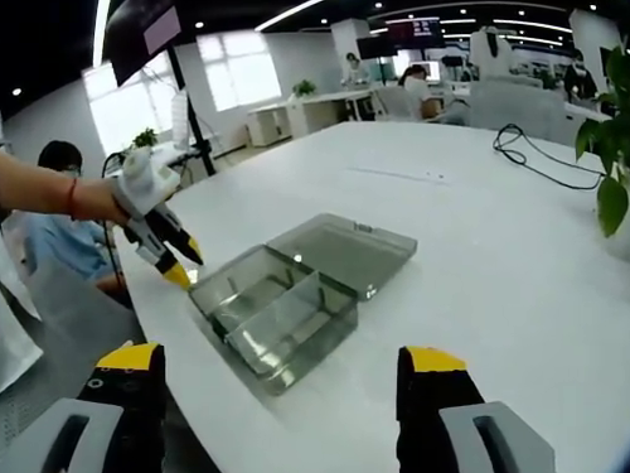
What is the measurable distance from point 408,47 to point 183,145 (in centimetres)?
250.3

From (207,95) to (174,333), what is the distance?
539.4cm

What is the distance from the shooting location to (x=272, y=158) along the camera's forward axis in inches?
36.74

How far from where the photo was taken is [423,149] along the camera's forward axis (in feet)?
2.361

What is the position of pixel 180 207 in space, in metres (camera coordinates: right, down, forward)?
(-0.380, -0.082, 0.687)

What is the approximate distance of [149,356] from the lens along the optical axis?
0.118 meters

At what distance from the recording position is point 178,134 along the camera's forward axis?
93.0cm

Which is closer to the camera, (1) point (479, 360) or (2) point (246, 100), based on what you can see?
(1) point (479, 360)

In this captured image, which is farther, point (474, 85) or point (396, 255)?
point (474, 85)

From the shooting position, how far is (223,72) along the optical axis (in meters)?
4.460

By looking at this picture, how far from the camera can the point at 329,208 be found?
502 millimetres

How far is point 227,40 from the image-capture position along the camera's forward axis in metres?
4.261

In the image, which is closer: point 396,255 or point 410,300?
point 410,300

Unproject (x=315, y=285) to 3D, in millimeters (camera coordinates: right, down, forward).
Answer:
(1, 51, 276)

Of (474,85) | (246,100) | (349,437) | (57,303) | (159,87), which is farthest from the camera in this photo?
(246,100)

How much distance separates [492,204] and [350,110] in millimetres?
4194

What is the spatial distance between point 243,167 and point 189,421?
0.856m

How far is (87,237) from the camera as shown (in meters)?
0.804

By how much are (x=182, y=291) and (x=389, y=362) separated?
303mm

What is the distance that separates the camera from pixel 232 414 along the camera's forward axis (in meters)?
0.193

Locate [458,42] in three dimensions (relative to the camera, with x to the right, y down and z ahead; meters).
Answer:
(3.612, -4.511, 4.411)

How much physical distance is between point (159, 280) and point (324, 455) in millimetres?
374

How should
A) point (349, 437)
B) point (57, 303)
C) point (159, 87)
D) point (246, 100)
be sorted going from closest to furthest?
point (349, 437), point (57, 303), point (159, 87), point (246, 100)
